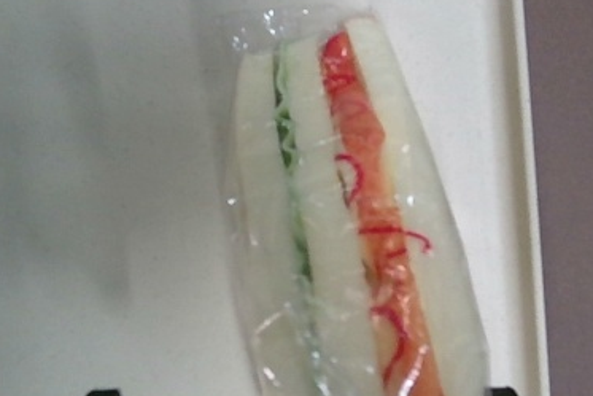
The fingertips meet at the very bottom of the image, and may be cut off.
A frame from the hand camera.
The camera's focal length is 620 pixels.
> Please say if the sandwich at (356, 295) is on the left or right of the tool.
Right, I think.
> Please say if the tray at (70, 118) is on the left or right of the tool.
Left, I think.
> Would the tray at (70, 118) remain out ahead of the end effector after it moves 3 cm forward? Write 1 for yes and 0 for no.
1
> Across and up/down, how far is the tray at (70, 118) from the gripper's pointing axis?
Go 8.1 cm left and 6.8 cm up.
